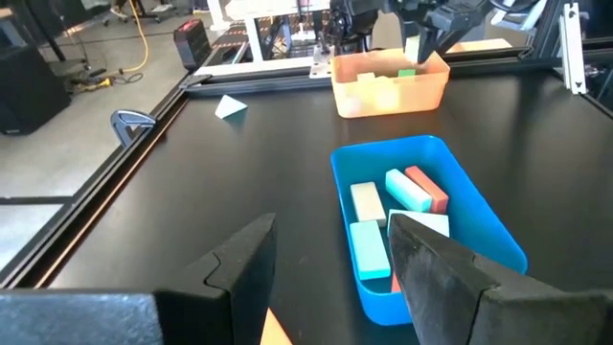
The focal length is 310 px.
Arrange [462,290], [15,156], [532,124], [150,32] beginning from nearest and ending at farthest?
[462,290]
[532,124]
[15,156]
[150,32]

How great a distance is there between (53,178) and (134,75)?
5.771 ft

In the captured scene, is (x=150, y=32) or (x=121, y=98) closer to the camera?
(x=121, y=98)

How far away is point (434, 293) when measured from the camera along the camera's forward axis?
0.251 feet

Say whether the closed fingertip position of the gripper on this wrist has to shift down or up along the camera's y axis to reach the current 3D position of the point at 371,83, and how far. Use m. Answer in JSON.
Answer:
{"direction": "up", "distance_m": 0.162}

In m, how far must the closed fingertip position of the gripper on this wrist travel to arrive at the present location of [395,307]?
0.157

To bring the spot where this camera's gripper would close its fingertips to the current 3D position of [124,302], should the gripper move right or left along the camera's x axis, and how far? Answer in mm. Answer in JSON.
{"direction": "left", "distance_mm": 31}

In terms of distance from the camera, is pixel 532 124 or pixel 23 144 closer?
pixel 532 124

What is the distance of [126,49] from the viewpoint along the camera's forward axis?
4053mm

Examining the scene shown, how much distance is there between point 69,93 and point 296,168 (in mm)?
3897

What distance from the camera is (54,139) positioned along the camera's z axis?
2.552 metres

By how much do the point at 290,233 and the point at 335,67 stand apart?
0.359 m

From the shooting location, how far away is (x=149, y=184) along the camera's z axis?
464 millimetres

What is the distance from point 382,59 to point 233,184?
369 millimetres

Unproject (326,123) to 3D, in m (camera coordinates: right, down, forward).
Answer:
(0.030, -0.089, 0.530)

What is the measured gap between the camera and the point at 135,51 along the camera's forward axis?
12.919ft

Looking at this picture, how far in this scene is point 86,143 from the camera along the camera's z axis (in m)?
2.422

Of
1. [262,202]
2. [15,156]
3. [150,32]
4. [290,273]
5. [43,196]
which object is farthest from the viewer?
[150,32]

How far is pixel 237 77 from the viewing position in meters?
0.707

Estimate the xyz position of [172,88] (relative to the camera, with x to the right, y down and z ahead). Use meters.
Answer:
(-1.332, -0.849, 3.033)

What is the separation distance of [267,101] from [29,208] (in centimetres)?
209.9

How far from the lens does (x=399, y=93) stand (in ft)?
1.635

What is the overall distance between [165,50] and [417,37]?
168.02 inches

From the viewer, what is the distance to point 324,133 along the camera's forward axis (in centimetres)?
50.8

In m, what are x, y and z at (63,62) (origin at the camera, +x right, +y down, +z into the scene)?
(-2.910, -1.336, 3.648)

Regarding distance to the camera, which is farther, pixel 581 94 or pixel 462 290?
pixel 581 94

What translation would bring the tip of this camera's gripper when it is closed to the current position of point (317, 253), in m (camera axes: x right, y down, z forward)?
(-0.001, 0.064, 0.220)
